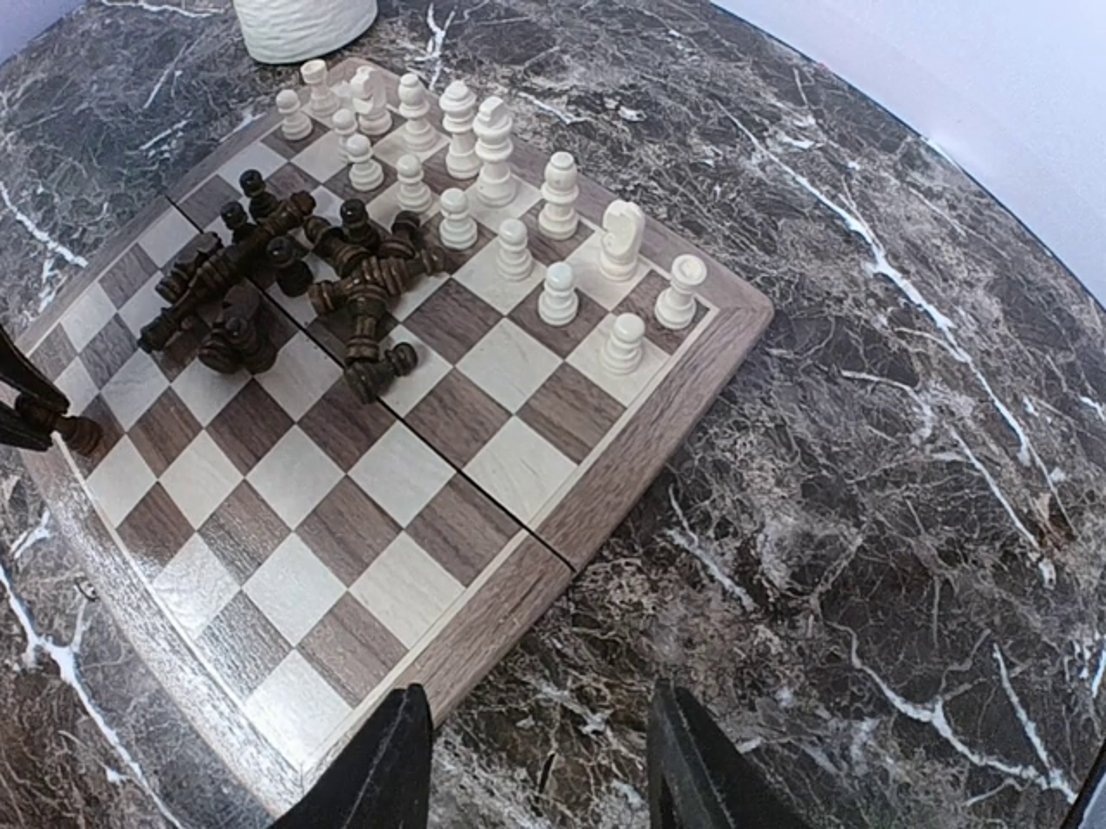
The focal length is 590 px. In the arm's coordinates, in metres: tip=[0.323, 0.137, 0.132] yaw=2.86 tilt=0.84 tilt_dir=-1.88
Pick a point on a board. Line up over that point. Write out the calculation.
Board: at (305, 551)
Spot straight below the gripper: (528, 680)
Gap right in the picture ≈ -0.081 m
Gap up in the picture ≈ 0.043 m
Picture right, in the arm's axes = (cos(yaw), sin(yaw)) = (cos(2.86), sin(2.86)) = (-0.961, 0.278)
Picture up, in the arm's axes = (-sin(yaw), cos(yaw)) = (-0.278, -0.961)
Move = gap right × picture right + gap up × picture up = -0.081 × (-0.961, 0.278) + 0.043 × (-0.278, -0.961) = (0.066, -0.064) m
Target = tip + move = (0.323, 0.137) + (0.066, -0.064) = (0.389, 0.073) m
Distance to move = √(0.066² + (-0.064)²) = 0.092 m
Lined up to begin with (within 0.02 m)? 0.092 ≥ 0.02, so no
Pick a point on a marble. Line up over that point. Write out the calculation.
Marble: at (858, 560)
Spot straight below the gripper: (528, 680)
Gap right in the picture ≈ 0.141 m
Gap up in the picture ≈ 0.041 m
Picture right, in the arm's axes = (cos(yaw), sin(yaw)) = (cos(2.86), sin(2.86)) = (-0.961, 0.278)
Picture up, in the arm's axes = (-sin(yaw), cos(yaw)) = (-0.278, -0.961)
Move = gap right × picture right + gap up × picture up = 0.141 × (-0.961, 0.278) + 0.041 × (-0.278, -0.961) = (-0.147, 0.000) m
Target = tip + move = (0.323, 0.137) + (-0.147, 0.000) = (0.176, 0.137) m
Distance to move = √((-0.147)² + 0.000²) = 0.147 m
Lined up to begin with (within 0.02 m)? 0.147 ≥ 0.02, so no
